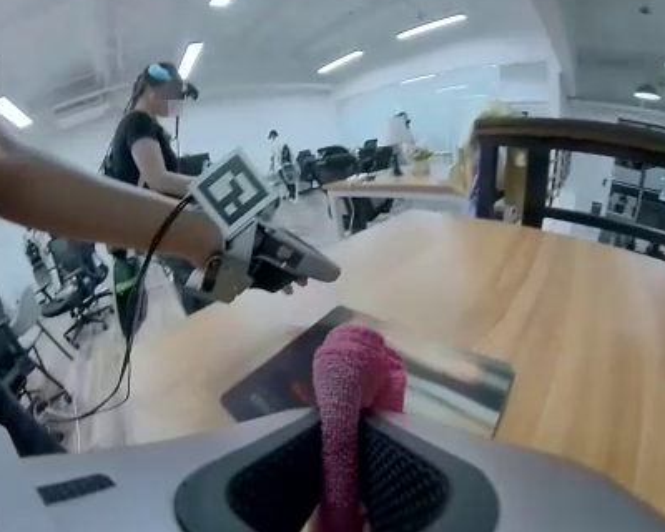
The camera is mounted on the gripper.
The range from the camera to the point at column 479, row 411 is 17.5 centimetres.
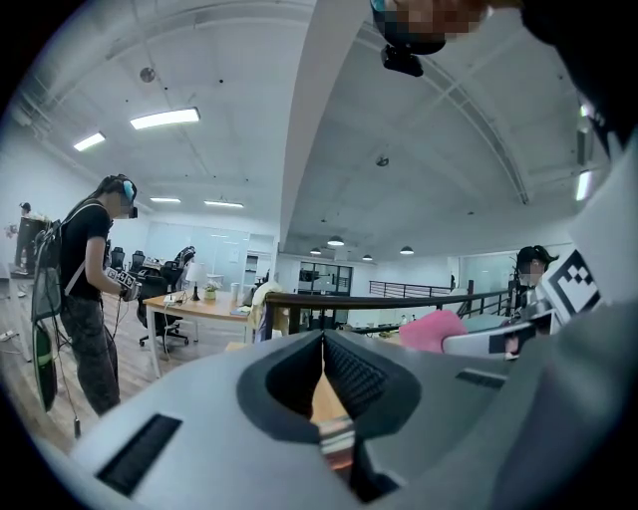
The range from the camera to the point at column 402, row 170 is 261.5 centimetres.
